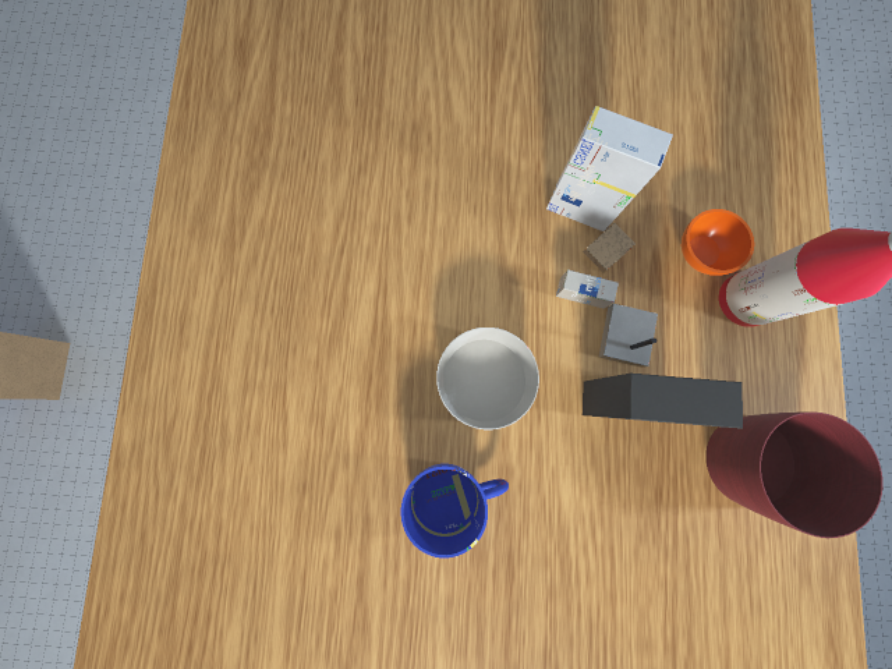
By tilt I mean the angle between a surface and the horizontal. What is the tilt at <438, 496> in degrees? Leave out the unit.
0
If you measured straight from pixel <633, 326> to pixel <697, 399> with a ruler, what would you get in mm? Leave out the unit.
152
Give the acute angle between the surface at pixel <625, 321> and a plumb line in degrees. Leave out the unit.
90
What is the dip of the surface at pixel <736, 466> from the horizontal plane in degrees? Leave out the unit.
87
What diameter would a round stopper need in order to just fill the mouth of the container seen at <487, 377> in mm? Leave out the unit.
110
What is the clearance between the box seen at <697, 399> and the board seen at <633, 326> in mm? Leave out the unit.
23
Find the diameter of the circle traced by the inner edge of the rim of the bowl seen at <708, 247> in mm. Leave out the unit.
73
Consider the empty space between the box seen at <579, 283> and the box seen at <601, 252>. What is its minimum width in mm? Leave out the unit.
21
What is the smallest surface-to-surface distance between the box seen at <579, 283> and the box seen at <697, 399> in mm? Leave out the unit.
92
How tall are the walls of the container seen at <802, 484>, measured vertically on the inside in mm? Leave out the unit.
99
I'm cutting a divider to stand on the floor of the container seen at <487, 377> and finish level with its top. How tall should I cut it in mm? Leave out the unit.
47
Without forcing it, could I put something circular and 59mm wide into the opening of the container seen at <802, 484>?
yes
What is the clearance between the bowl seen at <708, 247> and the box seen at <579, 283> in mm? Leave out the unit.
93
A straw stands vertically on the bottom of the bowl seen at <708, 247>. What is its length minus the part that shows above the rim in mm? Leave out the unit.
35
